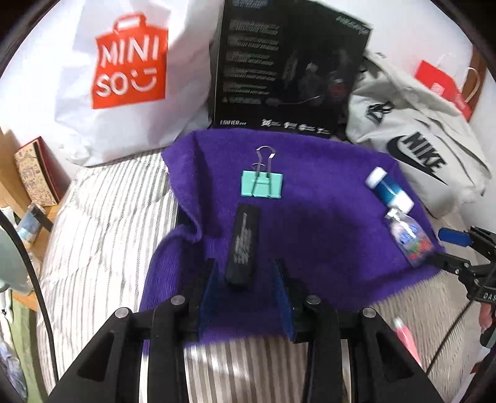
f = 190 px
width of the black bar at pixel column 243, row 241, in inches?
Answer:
Around 0.9 in across.
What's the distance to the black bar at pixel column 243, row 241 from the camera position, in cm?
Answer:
It's 16.1 cm away.
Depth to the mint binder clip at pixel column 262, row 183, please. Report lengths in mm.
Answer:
Looks like 197 mm.
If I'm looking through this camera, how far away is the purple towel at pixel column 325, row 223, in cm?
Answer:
19.4 cm from the camera.
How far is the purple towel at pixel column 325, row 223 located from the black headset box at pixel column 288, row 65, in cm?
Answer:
I get 21.1 cm.
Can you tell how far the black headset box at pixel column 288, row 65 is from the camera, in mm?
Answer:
It's 191 mm away.
